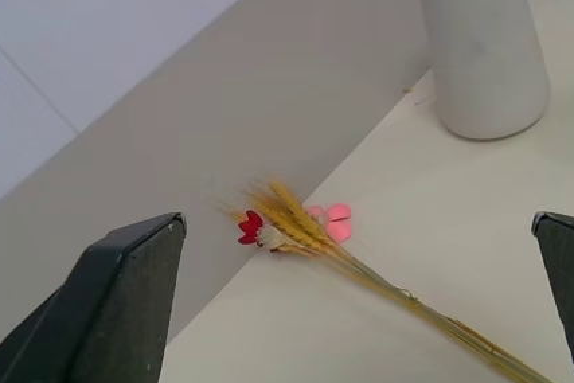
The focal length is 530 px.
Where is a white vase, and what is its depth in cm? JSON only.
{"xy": [491, 81], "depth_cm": 34.9}
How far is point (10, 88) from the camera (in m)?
0.597
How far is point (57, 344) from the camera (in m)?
0.062
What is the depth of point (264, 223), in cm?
41.9
